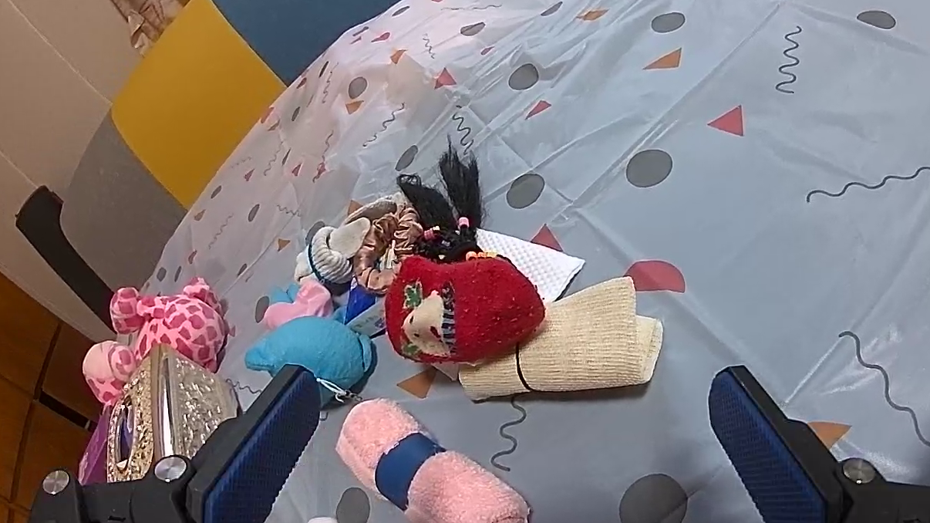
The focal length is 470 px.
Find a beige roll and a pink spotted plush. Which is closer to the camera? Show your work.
Beige roll: at (590, 341), depth ≈ 20.1 cm
Pink spotted plush: at (187, 320), depth ≈ 40.6 cm
Compare the depths: 20.1 < 40.6
Answer: beige roll
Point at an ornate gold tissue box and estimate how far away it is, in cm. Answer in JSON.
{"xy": [174, 403], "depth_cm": 27.9}
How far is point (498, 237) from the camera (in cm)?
31.6
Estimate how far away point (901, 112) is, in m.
0.20
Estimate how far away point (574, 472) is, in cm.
19.9
